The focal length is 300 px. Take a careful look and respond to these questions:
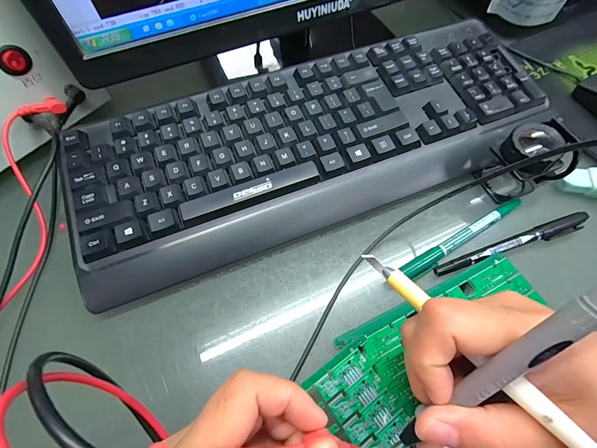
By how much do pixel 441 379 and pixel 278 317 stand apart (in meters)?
0.123

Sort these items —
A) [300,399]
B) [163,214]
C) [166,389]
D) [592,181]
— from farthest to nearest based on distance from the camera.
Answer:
[592,181] > [163,214] > [166,389] > [300,399]

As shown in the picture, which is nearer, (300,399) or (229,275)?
(300,399)

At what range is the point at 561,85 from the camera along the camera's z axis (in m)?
0.338

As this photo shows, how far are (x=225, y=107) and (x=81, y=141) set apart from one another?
0.122 meters

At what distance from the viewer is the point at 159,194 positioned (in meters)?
0.237

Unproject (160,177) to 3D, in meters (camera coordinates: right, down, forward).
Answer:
(-0.110, -0.037, 0.242)

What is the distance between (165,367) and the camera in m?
0.210

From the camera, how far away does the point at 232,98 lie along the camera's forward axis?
0.273 metres

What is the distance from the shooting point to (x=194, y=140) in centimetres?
25.6

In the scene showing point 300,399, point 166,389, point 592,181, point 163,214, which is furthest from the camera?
point 592,181

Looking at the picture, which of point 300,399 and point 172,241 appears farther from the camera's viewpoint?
point 172,241

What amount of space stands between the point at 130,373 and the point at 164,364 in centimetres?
2.3

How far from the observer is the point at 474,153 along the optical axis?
0.277m

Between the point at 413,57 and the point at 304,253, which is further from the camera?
the point at 413,57

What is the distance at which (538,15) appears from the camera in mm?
356

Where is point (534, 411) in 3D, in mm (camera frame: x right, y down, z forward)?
(93, 74, 120)

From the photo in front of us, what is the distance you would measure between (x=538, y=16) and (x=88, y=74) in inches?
18.88

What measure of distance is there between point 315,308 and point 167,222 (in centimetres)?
12.9

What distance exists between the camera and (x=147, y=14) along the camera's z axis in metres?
0.235

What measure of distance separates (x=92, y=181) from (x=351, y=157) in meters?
0.208

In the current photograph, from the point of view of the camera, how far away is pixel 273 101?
27.2 centimetres

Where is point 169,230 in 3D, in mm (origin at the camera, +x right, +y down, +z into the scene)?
(-98, 5, 230)
